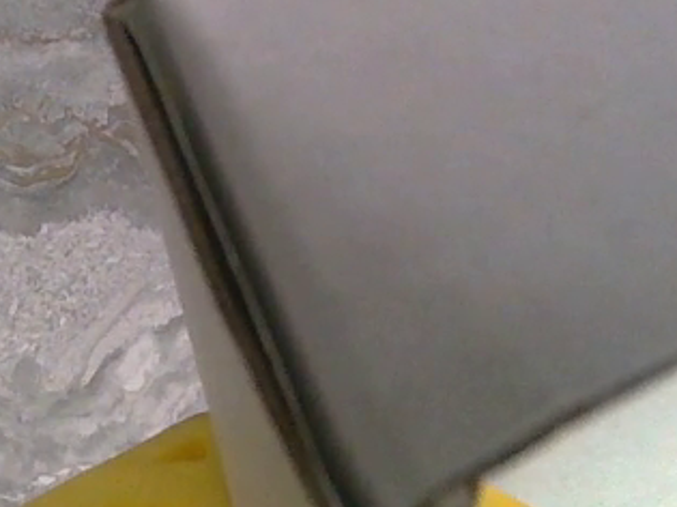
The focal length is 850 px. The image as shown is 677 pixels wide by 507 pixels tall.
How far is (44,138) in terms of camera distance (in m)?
0.29

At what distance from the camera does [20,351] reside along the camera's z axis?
0.28 m

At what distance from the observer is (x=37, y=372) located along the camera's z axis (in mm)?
285

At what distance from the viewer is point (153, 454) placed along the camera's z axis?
3.26 inches

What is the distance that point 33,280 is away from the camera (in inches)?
11.24

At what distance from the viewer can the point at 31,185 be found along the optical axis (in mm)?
288

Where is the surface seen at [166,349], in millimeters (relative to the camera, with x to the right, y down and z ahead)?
(-68, 37, 334)

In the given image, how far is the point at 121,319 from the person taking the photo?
31.6cm

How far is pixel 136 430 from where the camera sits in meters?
0.32

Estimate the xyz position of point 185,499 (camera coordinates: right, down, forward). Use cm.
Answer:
(-1.3, 2.1, 7.4)

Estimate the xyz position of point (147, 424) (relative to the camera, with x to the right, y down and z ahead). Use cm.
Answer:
(-7.3, 6.4, 32.2)

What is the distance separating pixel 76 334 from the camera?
0.980 ft
